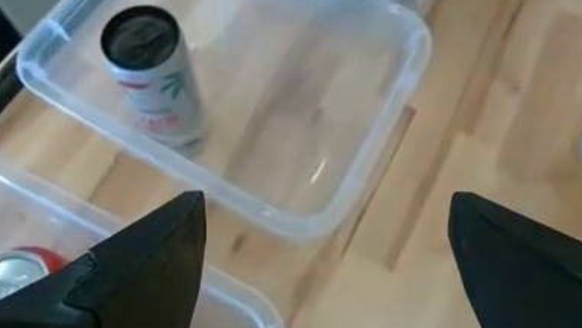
farther from camera: the point at (546, 271) than the point at (140, 52)? Reply YES or NO.
=> NO
Judge whether the point at (332, 131) lies more than 80 centimeters away from the camera. Reply YES or NO.
=> NO
Can you tell me whether the point at (20, 157) or the point at (164, 105) is closer to the camera? Use a full sentence.
=> For the point at (20, 157) versus the point at (164, 105), closer to the camera is the point at (164, 105).
Tell me how far it is between the point at (515, 104) and the point at (20, 157). Use centimetres. Roughly is fine. Use a full sentence.
=> The point at (515, 104) and the point at (20, 157) sit about 49 centimeters from each other.
distance camera the point at (330, 73)
Use centimetres. Roughly is fine. Tell me briefly.
=> The depth of the point at (330, 73) is 50 centimeters.
